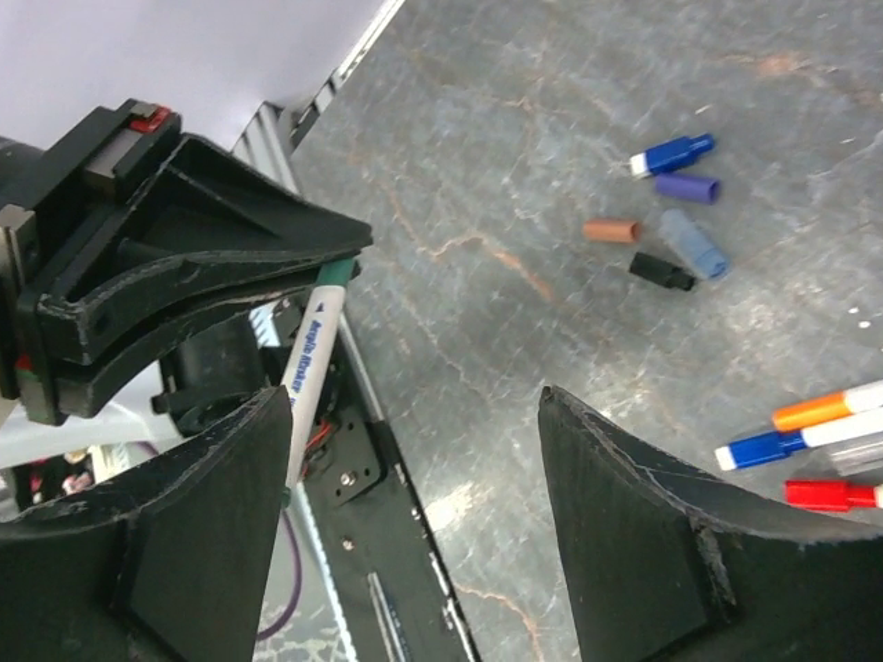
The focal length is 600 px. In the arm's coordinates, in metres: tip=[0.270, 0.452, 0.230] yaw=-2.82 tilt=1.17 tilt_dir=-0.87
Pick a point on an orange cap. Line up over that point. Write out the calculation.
Orange cap: at (616, 231)
Where the gripper would land: (694, 406)
Gap right in the picture ≈ -0.033 m
Gap up in the picture ≈ 0.100 m
Picture right, in the arm's axes = (cos(yaw), sin(yaw)) = (cos(-2.82), sin(-2.82)) = (-0.949, -0.316)
Picture up, in the arm's axes = (-sin(yaw), cos(yaw)) = (0.316, -0.949)
Move = gap right · picture right + gap up · picture up = -0.033 · (-0.949, -0.316) + 0.100 · (0.316, -0.949) = (0.063, -0.084) m
New position = tip + move = (0.270, 0.452) + (0.063, -0.084) = (0.333, 0.368) m
Distance to move = √(0.063² + (-0.084)²) = 0.105 m
Lined up already (within 0.02 m)? 0.105 ≥ 0.02, so no
